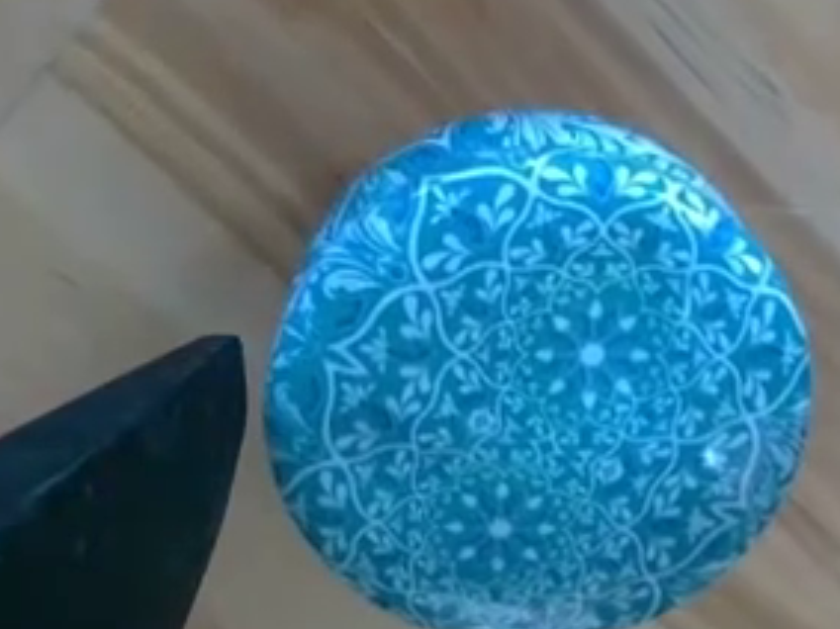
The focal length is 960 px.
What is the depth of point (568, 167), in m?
0.103
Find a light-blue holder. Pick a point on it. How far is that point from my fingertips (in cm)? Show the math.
Where the fingertips would meet: pixel (606, 364), depth ≈ 10.9 cm
Light-blue holder: pixel (541, 375), depth ≈ 10.4 cm
Forward = object depth - fingertip depth = 10.4 - 10.9 = -0.5 cm
Right of the fingertips ≈ -0.8 cm
Down from the fingertips ≈ 0.0 cm
Distance = √(forward² + right² + down²) = √((-0.5)² + (-0.8)² + 0.0²) = 0.9 cm
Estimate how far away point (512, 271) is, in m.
0.103
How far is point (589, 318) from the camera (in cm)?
10.3
